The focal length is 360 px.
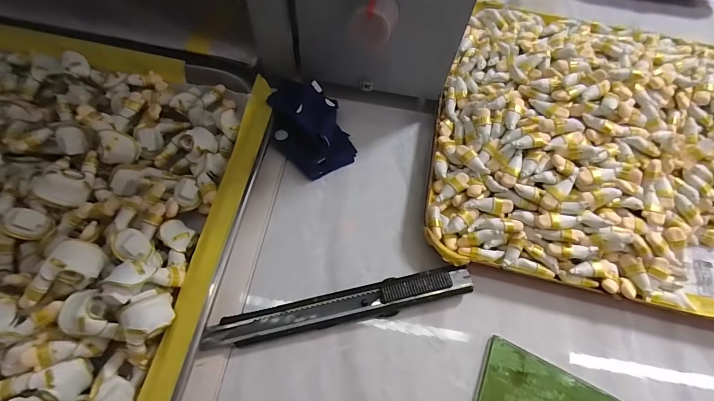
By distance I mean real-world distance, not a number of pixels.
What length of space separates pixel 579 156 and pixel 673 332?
0.10m

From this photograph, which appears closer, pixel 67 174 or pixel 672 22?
pixel 67 174

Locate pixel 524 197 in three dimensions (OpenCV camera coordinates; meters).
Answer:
(0.088, -0.001, 0.187)

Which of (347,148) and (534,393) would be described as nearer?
(534,393)

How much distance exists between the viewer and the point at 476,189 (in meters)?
0.20

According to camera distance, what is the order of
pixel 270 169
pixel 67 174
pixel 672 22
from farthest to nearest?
pixel 672 22, pixel 270 169, pixel 67 174

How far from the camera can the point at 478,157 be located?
0.649 feet

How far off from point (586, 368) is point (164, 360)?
19.2 cm

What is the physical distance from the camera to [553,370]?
16.9 centimetres

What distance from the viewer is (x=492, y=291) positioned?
0.614ft

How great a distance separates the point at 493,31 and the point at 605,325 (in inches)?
7.58

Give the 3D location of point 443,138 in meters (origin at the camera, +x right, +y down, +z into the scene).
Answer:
(0.051, -0.037, 0.211)

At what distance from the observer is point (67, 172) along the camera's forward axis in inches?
6.51

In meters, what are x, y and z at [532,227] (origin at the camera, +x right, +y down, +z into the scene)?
(0.091, 0.014, 0.184)

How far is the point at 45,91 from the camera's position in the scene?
0.21 m

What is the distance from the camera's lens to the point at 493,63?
227 millimetres

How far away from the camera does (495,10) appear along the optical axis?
25.3 centimetres

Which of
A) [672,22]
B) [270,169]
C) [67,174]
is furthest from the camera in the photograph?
[672,22]

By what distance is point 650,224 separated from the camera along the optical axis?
0.18 m

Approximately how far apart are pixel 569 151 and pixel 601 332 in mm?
94

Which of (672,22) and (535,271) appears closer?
(535,271)

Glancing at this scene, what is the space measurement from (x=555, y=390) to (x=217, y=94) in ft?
0.77

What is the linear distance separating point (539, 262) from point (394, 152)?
0.331 ft
